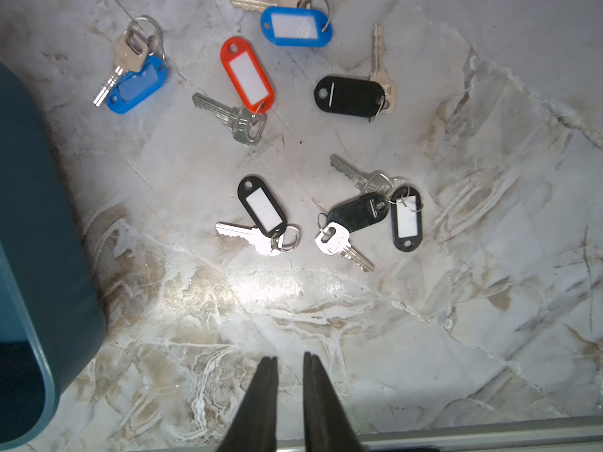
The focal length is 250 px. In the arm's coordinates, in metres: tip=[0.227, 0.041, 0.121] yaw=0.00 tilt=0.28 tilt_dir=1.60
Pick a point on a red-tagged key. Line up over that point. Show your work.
Red-tagged key: pixel (240, 61)
Going straight down, the gripper lands at: (294, 265)
Error right in the picture ≈ -0.038 m
Error up in the picture ≈ 0.137 m
Picture right, in the arm's axes = (cos(yaw), sin(yaw)) = (cos(0.00), sin(0.00)) = (1.000, 0.000)
Picture up, in the arm's axes = (-sin(yaw), cos(yaw)) = (0.000, 1.000)
Move = error right * picture right + error up * picture up = -0.038 * (1.000, 0.000) + 0.137 * (0.000, 1.000) = (-0.038, 0.137) m
Target = tip + move = (0.227, 0.041) + (-0.038, 0.137) = (0.189, 0.178) m
Length of the move = sqrt((-0.038)^2 + 0.137^2) = 0.142 m
Lined up before the move (within 0.02 m)? 0.142 >= 0.02, so no
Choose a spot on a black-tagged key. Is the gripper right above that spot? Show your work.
Black-tagged key: pixel (345, 96)
Going straight down, the gripper lands at: (294, 265)
Error right in the picture ≈ 0.034 m
Error up in the picture ≈ 0.117 m
Picture right, in the arm's axes = (cos(yaw), sin(yaw)) = (cos(0.00), sin(0.00)) = (1.000, 0.000)
Picture up, in the arm's axes = (-sin(yaw), cos(yaw)) = (0.000, 1.000)
Move = error right * picture right + error up * picture up = 0.034 * (1.000, 0.000) + 0.117 * (0.000, 1.000) = (0.034, 0.117) m
Target = tip + move = (0.227, 0.041) + (0.034, 0.117) = (0.261, 0.158) m
Length of the move = sqrt(0.034^2 + 0.117^2) = 0.122 m
Lined up (within 0.02 m)? 0.122 >= 0.02, so no
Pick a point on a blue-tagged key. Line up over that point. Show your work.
Blue-tagged key: pixel (136, 85)
Going straight down, the gripper lands at: (294, 265)
Error right in the picture ≈ -0.108 m
Error up in the picture ≈ 0.122 m
Picture right, in the arm's axes = (cos(yaw), sin(yaw)) = (cos(0.00), sin(0.00)) = (1.000, 0.000)
Picture up, in the arm's axes = (-sin(yaw), cos(yaw)) = (0.000, 1.000)
Move = error right * picture right + error up * picture up = -0.108 * (1.000, 0.000) + 0.122 * (0.000, 1.000) = (-0.108, 0.122) m
Target = tip + move = (0.227, 0.041) + (-0.108, 0.122) = (0.119, 0.163) m
Length of the move = sqrt((-0.108)^2 + 0.122^2) = 0.163 m
Lined up before the move (within 0.02 m)? 0.163 >= 0.02, so no
